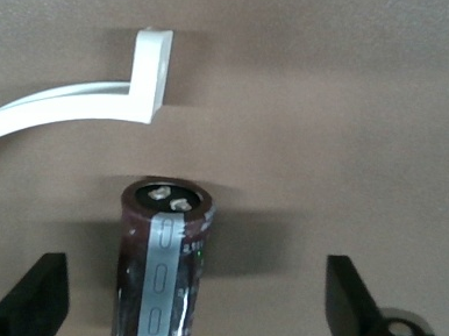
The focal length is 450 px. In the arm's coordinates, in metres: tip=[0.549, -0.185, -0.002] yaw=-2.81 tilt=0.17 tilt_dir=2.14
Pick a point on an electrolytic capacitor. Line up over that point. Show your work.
Electrolytic capacitor: pixel (162, 278)
Going straight down, the gripper lands at: (196, 281)
Error right in the image ≈ -0.010 m
Error up in the image ≈ 0.017 m
Image right, in the arm's axes = (cos(yaw), sin(yaw)) = (cos(-2.81), sin(-2.81)) = (-0.946, -0.326)
Image up, in the arm's axes = (-sin(yaw), cos(yaw)) = (0.326, -0.946)
Move = error right * image right + error up * image up = -0.010 * (-0.946, -0.326) + 0.017 * (0.326, -0.946) = (0.015, -0.013) m
New position = tip + move = (0.549, -0.185) + (0.015, -0.013) = (0.564, -0.198) m
Distance to move = sqrt(0.015^2 + (-0.013)^2) = 0.01985 m
Already lined up (within 0.02 m)? 0.01985 < 0.02, so yes
